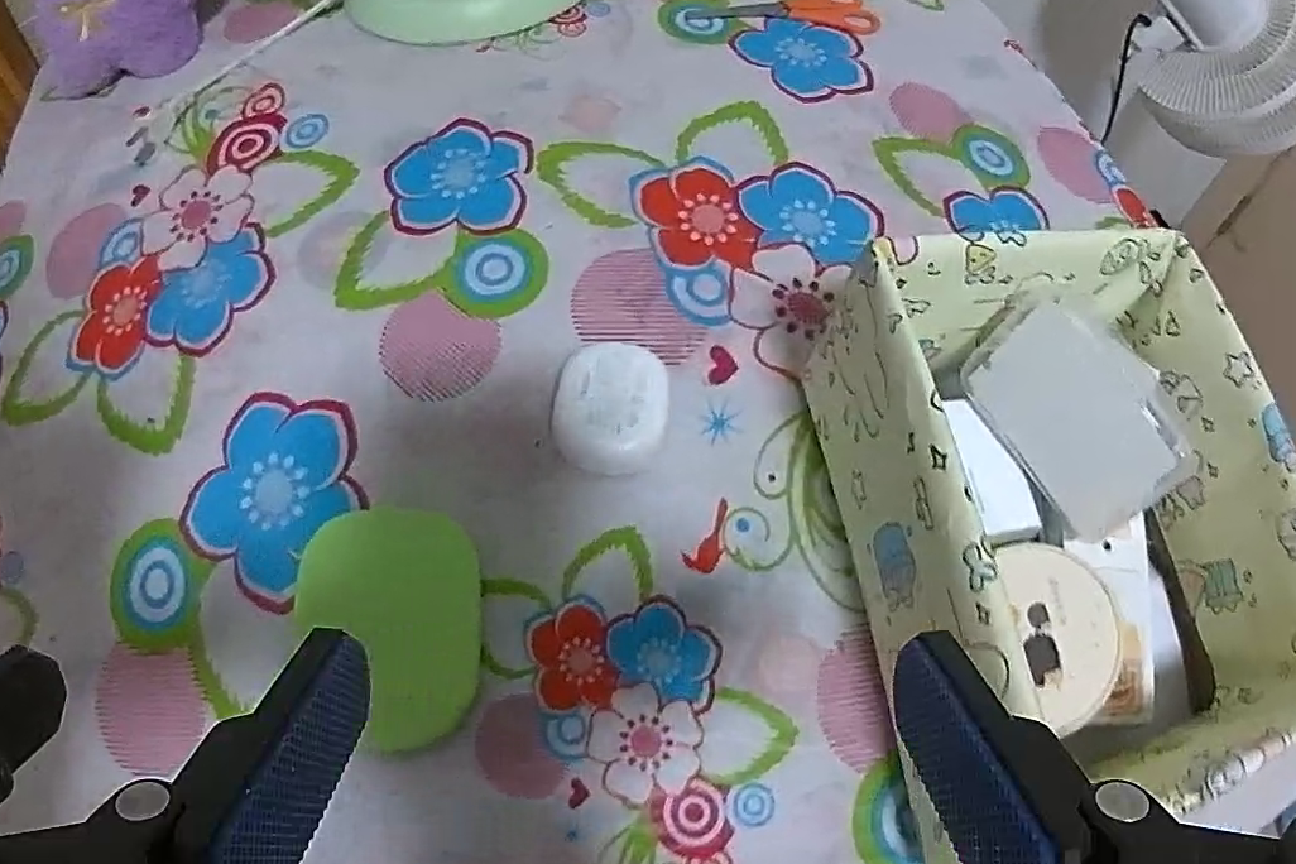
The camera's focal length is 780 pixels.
Operator: Ranking the flowered tabletop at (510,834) and the small white glossy rounded-square case by distance from the camera, which comes out farther?
Robot: The small white glossy rounded-square case
Operator: Does the small white glossy rounded-square case fit in 3in of space side to side? Yes or no?
Robot: Yes
Operator: what depth is the pale-green cartoon-print open box at
(Unit: inches)
Robot: Approximately 8.8in
